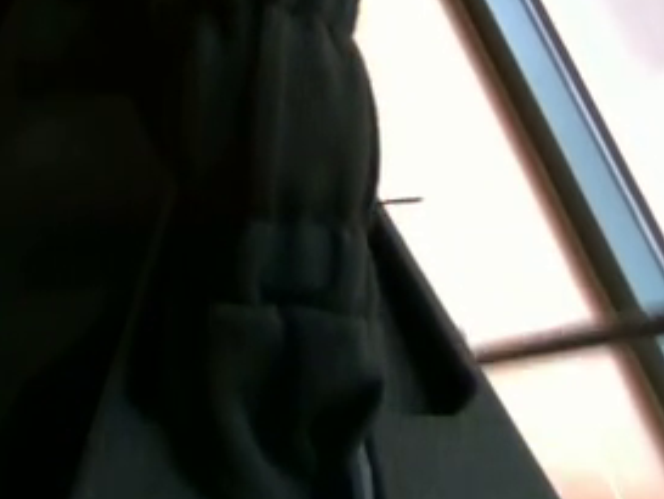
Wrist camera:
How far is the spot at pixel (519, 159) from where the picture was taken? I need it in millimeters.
1341 millimeters
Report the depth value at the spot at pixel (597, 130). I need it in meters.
1.338 meters
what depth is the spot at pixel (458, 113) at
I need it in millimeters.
1327 millimeters
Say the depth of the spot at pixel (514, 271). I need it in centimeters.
129.4 centimeters
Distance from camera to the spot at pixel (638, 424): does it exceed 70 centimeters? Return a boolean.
true
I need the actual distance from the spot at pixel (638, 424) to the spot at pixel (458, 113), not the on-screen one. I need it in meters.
0.559 meters
